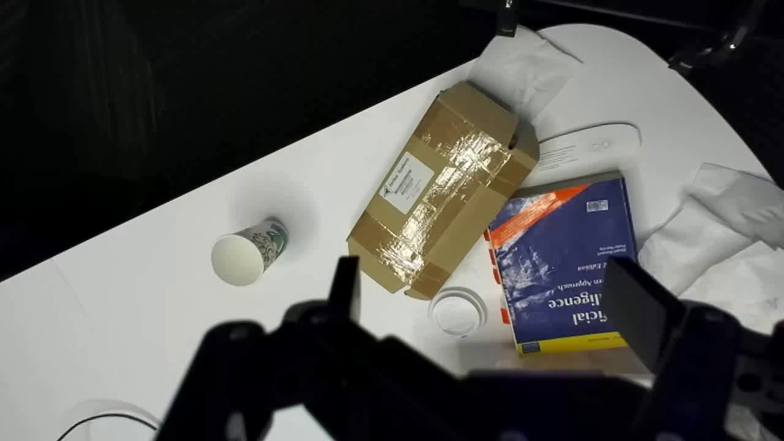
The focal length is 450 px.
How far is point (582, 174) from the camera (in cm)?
61.6
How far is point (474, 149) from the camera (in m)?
0.588
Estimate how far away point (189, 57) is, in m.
1.577
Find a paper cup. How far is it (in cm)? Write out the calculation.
Pixel: (248, 248)
Edges: (214, 269), (288, 239)
Span in the image = sqrt((288 - 214)^2 + (269 - 239)^2) = 80 px
Actual span: about 12.2 cm
Distance from the camera = focal length * actual span / span in the image = 450 * 12.2 / 80 = 68.6 cm
